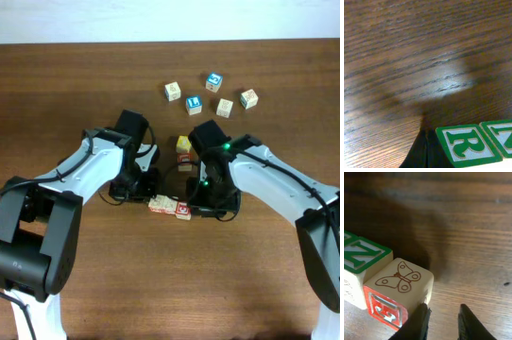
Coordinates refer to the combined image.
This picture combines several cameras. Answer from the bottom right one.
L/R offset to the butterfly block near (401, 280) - left: 0.9 in
